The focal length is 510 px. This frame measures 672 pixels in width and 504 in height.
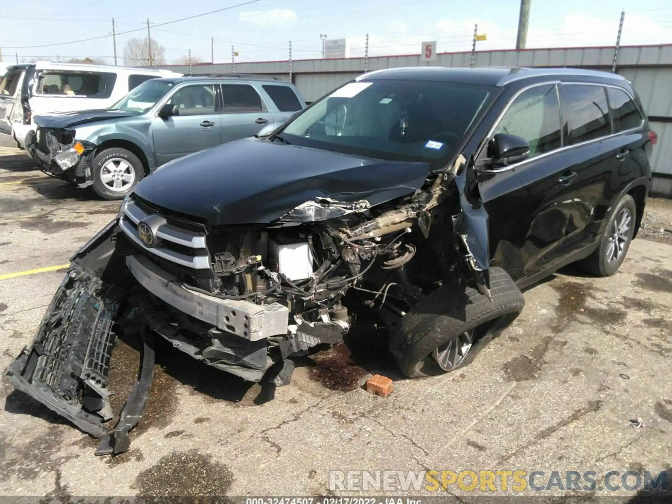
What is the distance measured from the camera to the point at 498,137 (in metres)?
3.37

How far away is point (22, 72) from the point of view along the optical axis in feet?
34.8

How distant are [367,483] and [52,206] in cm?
729

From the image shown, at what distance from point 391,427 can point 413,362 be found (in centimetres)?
46

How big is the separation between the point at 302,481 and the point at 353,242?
1.31 metres

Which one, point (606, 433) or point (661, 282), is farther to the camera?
point (661, 282)

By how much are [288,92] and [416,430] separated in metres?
8.11

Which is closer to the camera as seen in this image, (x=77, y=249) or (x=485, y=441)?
(x=485, y=441)

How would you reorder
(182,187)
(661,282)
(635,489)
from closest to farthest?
(635,489), (182,187), (661,282)

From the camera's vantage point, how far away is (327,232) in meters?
2.91

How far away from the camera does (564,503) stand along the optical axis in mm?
2509

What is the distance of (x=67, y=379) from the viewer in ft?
9.53

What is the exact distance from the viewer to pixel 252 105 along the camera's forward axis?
9381 mm

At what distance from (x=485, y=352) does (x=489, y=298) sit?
2.71 ft

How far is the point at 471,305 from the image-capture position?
3.26 m

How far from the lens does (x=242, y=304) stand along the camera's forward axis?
2.75 meters

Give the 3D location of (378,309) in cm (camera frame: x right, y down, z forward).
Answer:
(30, 41, 362)

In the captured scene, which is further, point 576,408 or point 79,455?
point 576,408

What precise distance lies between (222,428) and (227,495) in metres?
0.52

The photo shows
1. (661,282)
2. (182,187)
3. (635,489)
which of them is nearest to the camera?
(635,489)

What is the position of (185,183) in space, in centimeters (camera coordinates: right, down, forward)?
(-92, -42, 316)

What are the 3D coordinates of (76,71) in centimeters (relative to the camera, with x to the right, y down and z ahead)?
(-533, -371, 1052)

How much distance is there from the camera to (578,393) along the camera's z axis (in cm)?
342
